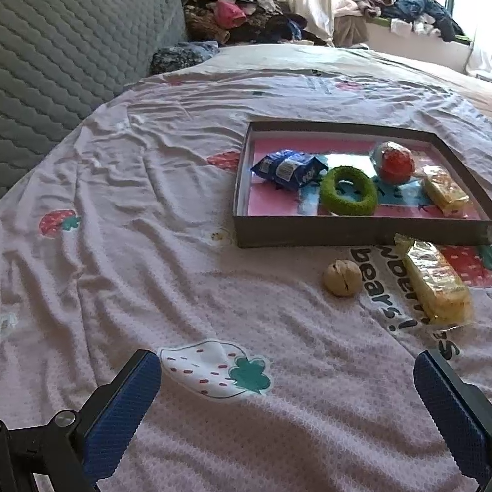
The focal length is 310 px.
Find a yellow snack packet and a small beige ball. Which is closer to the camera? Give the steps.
Yellow snack packet: at (444, 296), depth ≈ 21.9 cm
Small beige ball: at (343, 278), depth ≈ 25.1 cm
Depths: 21.9 < 25.1
Closer: yellow snack packet
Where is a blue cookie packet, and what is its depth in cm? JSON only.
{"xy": [290, 169], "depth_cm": 34.0}
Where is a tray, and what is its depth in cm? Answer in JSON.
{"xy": [271, 216], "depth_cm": 27.6}
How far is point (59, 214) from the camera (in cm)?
30.7
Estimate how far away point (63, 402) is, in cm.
16.5
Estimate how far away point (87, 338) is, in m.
0.204
